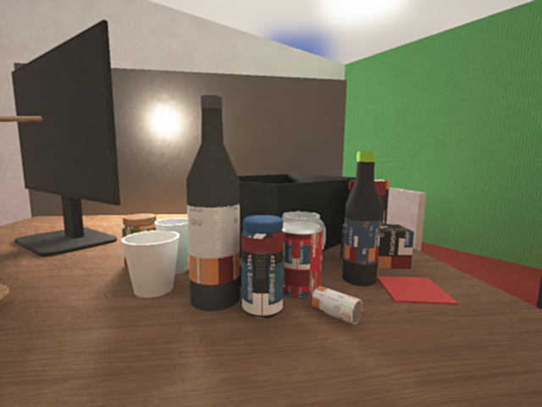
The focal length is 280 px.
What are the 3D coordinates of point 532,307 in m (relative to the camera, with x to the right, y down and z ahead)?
(0.393, 0.156, 0.421)

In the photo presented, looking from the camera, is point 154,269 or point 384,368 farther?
point 154,269

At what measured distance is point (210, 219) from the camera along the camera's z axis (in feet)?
1.252

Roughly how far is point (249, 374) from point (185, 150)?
951mm

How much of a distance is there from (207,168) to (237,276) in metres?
0.167

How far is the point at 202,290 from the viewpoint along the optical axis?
39.8 cm

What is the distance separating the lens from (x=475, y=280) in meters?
0.518

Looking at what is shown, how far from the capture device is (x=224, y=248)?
394 mm

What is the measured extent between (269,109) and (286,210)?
683mm

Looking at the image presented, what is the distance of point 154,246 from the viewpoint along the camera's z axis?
420mm

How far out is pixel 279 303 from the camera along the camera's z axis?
0.384 meters

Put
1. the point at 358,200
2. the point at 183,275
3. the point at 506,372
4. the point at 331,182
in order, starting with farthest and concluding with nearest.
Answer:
the point at 331,182
the point at 183,275
the point at 358,200
the point at 506,372

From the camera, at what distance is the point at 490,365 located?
29.9 centimetres

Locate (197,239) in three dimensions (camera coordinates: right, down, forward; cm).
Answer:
(-10.2, 5.0, 38.9)

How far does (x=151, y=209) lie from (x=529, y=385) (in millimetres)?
1122

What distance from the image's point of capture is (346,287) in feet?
1.588

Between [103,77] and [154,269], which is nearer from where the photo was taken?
[154,269]
